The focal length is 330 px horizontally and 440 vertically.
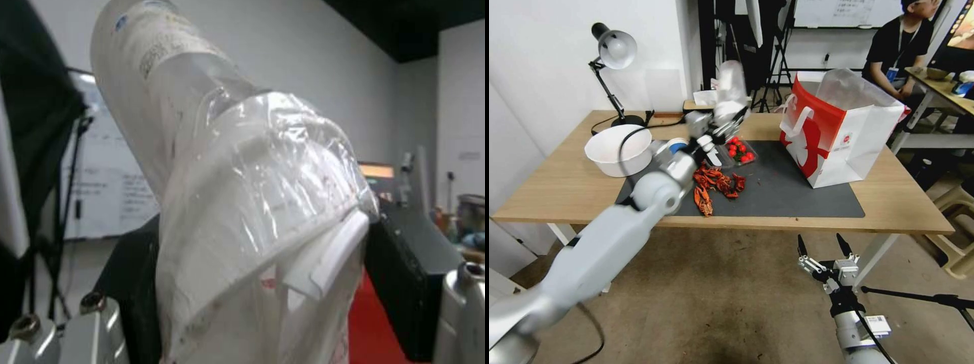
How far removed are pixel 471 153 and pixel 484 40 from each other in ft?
4.105

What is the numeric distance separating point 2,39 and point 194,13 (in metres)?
2.315

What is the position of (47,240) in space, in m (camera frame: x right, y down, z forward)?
(-0.980, 0.219, 1.587)

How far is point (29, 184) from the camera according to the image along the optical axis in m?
0.956

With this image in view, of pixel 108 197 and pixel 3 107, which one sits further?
pixel 108 197

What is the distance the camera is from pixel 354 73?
500.3 cm

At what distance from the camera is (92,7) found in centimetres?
242.8

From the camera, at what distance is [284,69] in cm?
392.0

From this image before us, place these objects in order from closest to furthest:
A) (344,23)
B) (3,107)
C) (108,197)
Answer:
(3,107) → (108,197) → (344,23)

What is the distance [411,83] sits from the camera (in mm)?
5552

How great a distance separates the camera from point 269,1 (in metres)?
3.748

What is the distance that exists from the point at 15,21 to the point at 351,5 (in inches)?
184.55

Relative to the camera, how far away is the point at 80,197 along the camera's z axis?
7.237ft

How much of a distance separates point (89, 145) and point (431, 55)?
5464 millimetres

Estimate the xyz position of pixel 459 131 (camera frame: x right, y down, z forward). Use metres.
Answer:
(3.323, -0.581, 4.971)

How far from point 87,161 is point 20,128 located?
1.370m

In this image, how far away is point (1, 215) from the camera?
0.931 metres

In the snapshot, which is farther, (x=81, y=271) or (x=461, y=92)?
(x=461, y=92)

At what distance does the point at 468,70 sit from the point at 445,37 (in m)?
0.555

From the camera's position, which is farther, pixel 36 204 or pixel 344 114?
pixel 344 114

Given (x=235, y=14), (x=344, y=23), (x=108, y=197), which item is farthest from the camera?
(x=344, y=23)

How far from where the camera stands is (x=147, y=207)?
8.389 feet

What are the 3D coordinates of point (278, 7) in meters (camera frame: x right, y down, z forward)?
(0.423, -1.543, 3.854)
